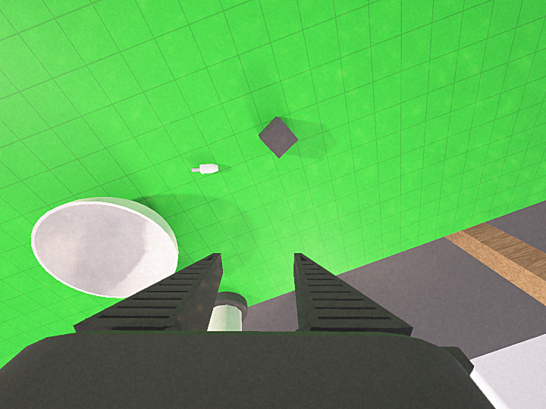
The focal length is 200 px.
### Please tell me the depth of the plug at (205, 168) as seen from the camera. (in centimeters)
The plug at (205, 168) sits about 25 cm away.

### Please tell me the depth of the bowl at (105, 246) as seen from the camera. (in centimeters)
The bowl at (105, 246) sits about 28 cm away.

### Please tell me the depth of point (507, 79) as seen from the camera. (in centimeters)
Point (507, 79) sits about 26 cm away.

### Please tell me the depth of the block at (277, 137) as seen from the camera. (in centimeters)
The block at (277, 137) sits about 22 cm away.

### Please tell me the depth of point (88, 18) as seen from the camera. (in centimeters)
Point (88, 18) sits about 18 cm away.

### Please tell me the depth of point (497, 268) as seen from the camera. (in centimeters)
Point (497, 268) sits about 112 cm away.

